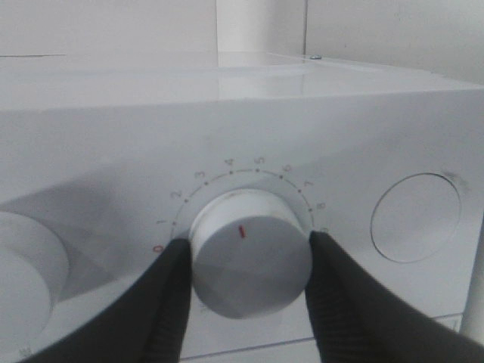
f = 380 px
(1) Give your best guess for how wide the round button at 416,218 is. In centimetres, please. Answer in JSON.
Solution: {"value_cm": 3.5}
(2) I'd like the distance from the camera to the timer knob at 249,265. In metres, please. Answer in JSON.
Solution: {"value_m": 0.107}
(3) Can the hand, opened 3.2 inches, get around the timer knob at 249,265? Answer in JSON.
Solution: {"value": true}
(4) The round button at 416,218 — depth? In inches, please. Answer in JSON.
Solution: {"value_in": 5.2}
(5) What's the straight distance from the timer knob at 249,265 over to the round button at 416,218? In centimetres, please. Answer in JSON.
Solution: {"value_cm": 6.4}
